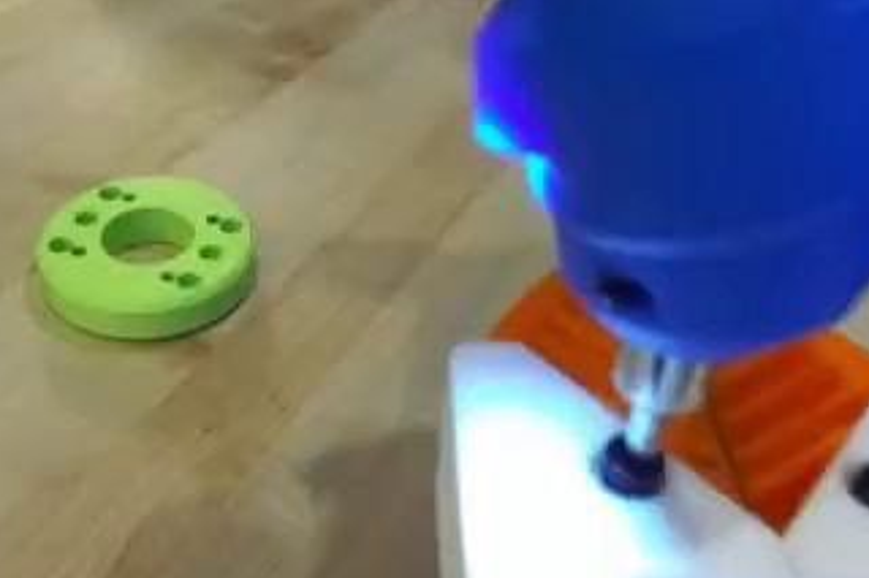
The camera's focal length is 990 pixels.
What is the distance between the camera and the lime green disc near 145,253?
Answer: approx. 16.9 in
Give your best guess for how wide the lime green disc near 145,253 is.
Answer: approx. 3.3 in
